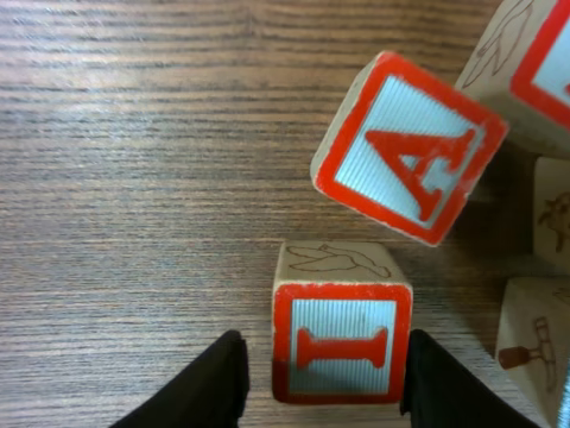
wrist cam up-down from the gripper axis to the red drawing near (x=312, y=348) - 1.0 cm up.
